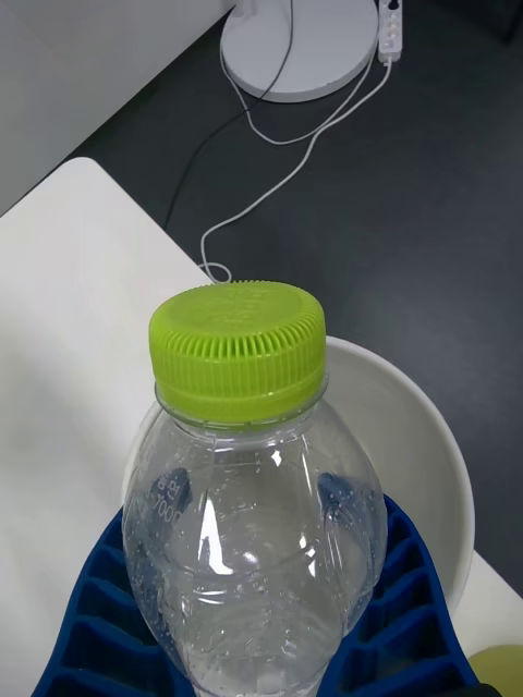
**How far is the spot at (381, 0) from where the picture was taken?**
Depth: 151.3cm.

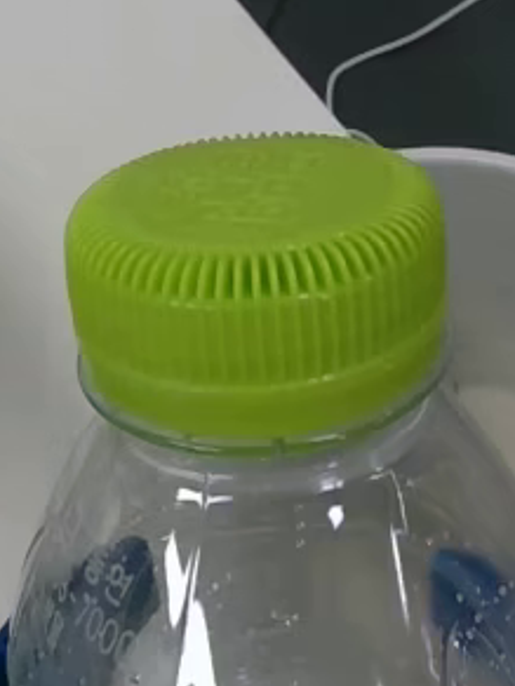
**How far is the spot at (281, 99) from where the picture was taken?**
Depth: 61.4cm.

